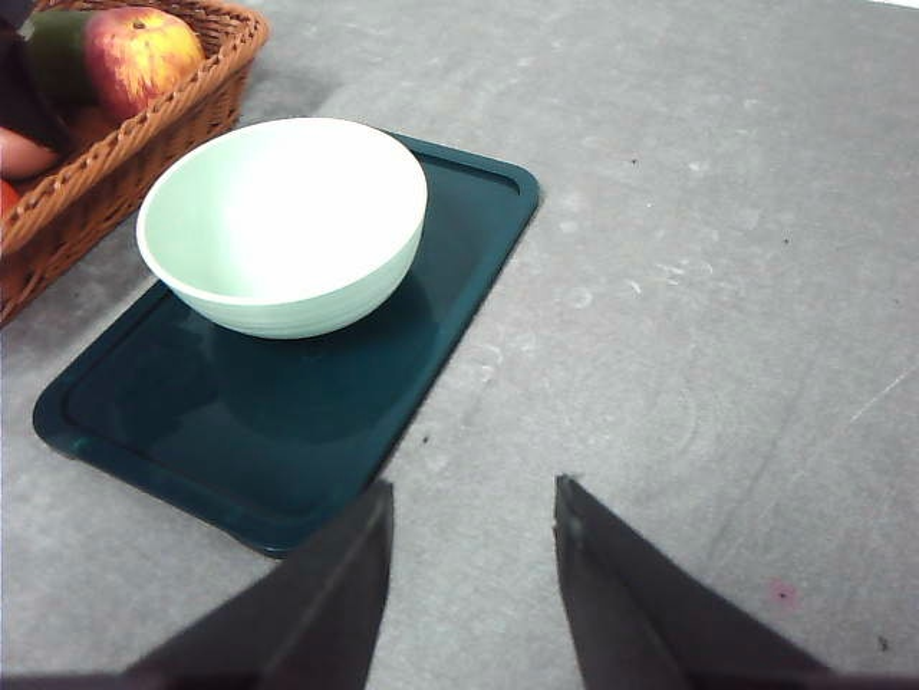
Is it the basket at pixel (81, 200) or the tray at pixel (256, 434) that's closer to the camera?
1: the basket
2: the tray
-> 2
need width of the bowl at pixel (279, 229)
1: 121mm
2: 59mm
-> 1
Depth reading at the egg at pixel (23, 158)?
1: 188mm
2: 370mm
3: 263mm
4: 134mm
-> 2
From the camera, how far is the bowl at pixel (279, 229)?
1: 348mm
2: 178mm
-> 1
